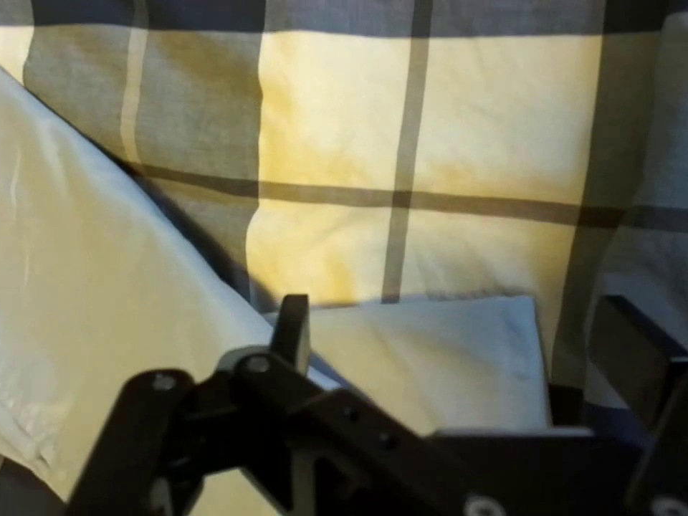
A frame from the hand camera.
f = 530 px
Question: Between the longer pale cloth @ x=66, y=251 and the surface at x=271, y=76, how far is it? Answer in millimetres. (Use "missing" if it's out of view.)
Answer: About 155 millimeters.

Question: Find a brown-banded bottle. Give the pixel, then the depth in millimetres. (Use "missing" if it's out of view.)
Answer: missing

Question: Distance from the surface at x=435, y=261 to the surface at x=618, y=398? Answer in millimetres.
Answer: About 96 millimeters.

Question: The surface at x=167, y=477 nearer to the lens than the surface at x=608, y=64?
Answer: Yes.

